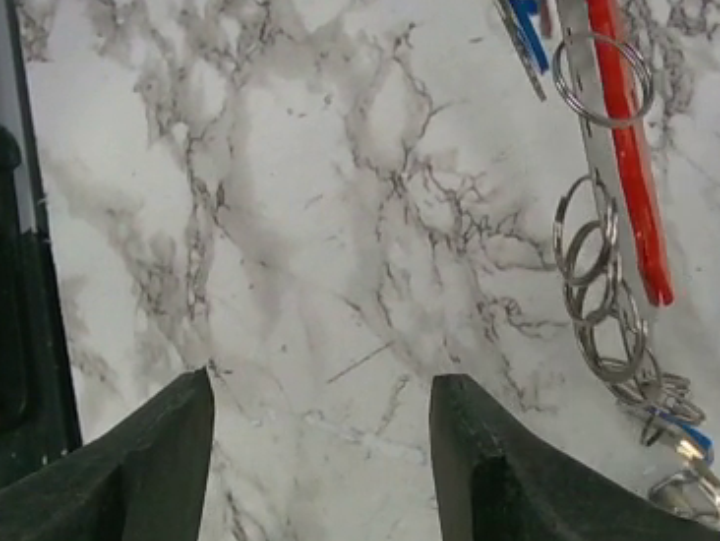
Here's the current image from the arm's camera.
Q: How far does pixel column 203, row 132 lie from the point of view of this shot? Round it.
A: Approximately 40 cm.
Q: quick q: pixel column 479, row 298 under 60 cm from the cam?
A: Yes.
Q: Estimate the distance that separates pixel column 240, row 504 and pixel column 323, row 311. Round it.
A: I'd say 9 cm.
